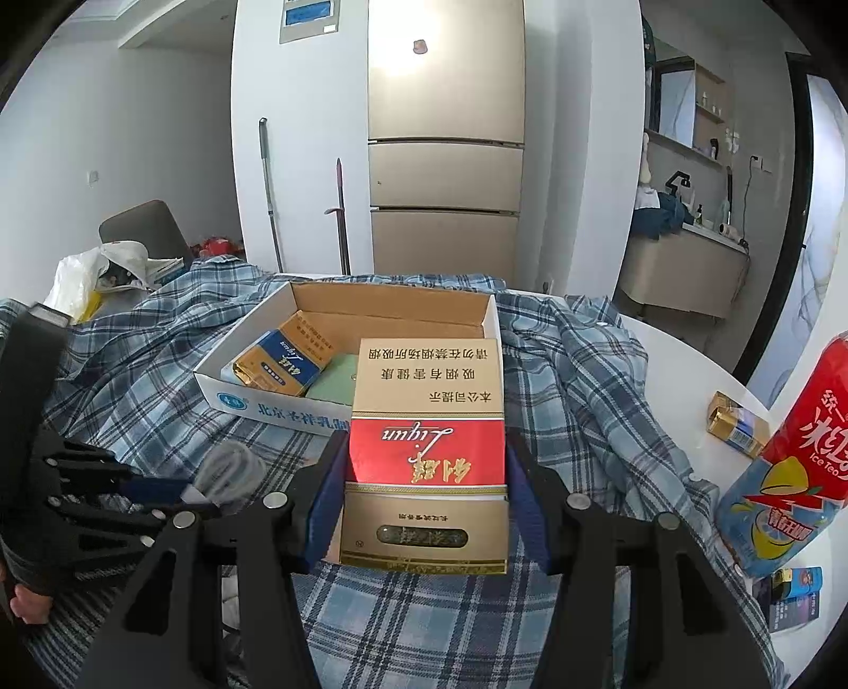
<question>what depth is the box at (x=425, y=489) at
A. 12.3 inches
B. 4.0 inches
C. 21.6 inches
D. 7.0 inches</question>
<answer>B</answer>
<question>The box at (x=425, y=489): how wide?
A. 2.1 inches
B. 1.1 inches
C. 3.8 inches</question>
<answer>A</answer>
